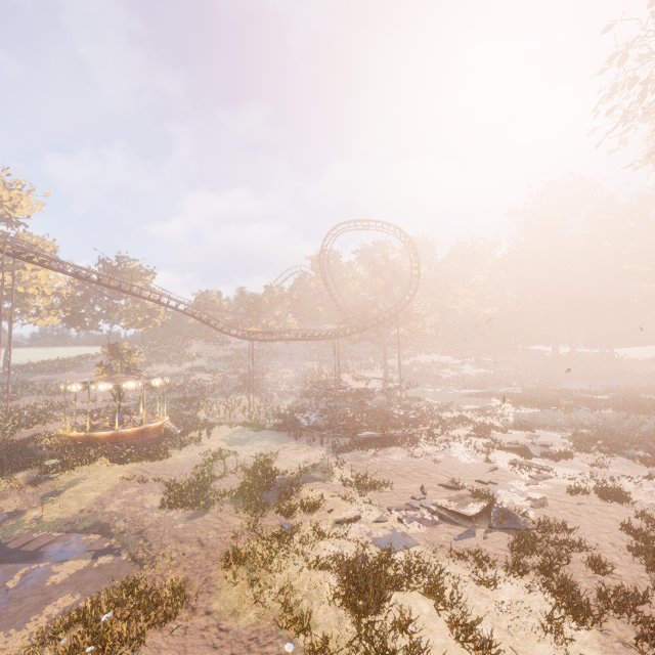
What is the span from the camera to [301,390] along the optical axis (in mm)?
50531

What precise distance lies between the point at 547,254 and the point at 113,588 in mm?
78988

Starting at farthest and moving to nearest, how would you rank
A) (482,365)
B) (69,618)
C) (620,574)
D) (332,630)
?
(482,365), (620,574), (69,618), (332,630)

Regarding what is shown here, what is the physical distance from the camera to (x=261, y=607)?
8.77m

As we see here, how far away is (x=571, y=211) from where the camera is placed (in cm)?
6919

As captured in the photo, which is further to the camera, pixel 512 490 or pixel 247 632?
pixel 512 490

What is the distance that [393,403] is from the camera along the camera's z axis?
38969 mm

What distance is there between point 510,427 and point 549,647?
948 inches

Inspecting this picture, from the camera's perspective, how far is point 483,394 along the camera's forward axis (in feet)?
137

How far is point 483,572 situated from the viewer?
10.0 m

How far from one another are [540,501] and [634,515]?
3.25m

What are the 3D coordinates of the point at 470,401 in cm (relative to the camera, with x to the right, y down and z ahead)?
(1708, 888, 3919)

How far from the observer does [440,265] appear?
7975 centimetres

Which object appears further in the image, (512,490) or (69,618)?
(512,490)

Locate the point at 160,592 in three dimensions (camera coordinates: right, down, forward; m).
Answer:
(-4.97, 7.86, 9.73)

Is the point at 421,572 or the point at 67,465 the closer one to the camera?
the point at 421,572

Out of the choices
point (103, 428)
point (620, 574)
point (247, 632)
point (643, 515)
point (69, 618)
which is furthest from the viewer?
point (103, 428)

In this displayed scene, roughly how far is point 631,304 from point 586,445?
51627 millimetres

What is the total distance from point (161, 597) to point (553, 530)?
548 inches

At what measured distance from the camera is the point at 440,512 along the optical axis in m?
14.0

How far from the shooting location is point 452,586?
944 cm

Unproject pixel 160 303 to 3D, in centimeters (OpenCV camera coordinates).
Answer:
(-1750, -252, 3425)

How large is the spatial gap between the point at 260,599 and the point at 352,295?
155 ft
